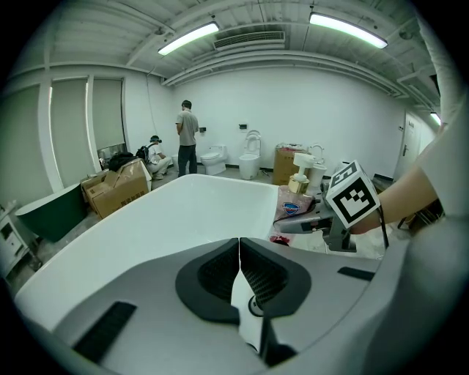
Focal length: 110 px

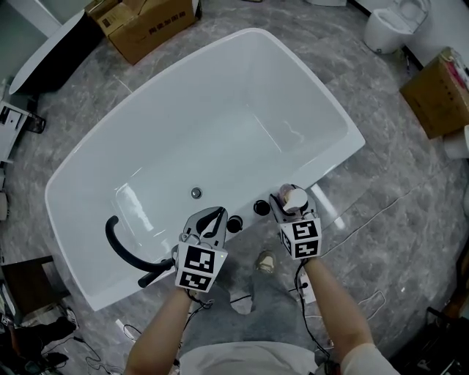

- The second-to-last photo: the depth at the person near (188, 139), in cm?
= 178
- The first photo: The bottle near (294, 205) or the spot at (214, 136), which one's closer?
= bottle near (294, 205)
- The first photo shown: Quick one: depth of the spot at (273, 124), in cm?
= 213
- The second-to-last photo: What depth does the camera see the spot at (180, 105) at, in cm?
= 258
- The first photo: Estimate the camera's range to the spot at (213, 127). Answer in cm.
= 259
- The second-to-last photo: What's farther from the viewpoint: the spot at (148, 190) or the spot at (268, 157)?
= spot at (268, 157)
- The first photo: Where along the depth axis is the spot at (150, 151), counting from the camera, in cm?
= 192
